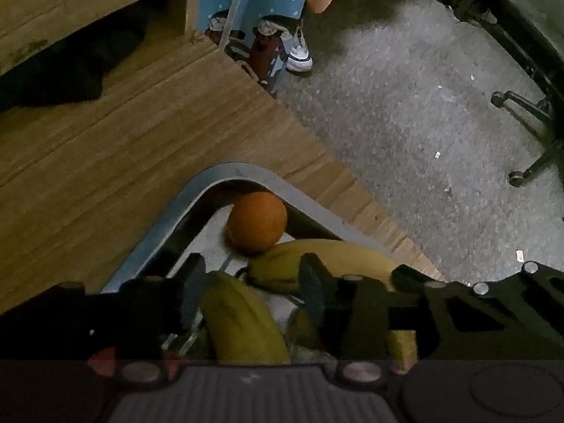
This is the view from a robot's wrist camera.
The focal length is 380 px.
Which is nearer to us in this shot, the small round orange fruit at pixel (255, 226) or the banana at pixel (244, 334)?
banana

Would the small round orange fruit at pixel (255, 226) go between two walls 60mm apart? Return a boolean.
True

